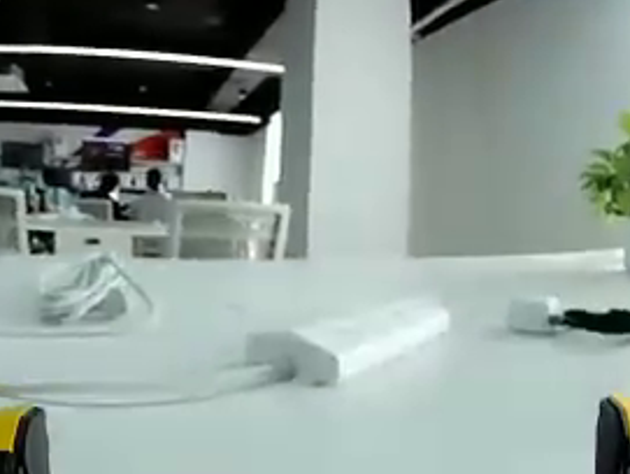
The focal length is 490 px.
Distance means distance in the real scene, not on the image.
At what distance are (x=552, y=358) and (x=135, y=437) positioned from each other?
33.6cm

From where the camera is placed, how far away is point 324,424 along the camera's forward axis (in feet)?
0.900

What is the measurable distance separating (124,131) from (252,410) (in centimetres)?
540.4

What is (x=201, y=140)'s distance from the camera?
17.034 feet

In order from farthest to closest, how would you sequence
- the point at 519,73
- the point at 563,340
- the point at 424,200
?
the point at 424,200, the point at 519,73, the point at 563,340

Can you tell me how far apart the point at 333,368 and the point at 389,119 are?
3034 millimetres

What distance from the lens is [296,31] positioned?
10.870 feet

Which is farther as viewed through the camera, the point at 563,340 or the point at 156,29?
the point at 156,29

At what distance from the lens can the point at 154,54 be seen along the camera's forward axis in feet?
15.164

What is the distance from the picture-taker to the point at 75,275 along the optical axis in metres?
0.520

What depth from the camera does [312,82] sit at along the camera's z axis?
303.5cm

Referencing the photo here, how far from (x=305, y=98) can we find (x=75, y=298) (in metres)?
2.846

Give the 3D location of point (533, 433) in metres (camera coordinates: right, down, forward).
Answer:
(0.124, 0.115, 0.247)

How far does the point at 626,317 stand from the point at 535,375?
0.590 ft

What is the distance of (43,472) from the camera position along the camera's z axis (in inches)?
3.60

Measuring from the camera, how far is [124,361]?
0.356 meters

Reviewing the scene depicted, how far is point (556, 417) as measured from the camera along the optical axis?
0.874 ft

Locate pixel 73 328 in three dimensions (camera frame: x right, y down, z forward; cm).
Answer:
(-23.1, 9.3, 42.8)

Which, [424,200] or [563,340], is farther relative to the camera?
[424,200]

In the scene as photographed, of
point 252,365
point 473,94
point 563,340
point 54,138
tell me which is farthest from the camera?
point 54,138

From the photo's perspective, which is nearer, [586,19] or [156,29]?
[586,19]

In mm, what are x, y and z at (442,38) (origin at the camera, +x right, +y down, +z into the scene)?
(1073, -1630, 3748)

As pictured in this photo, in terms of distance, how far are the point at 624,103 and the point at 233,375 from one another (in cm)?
271.3
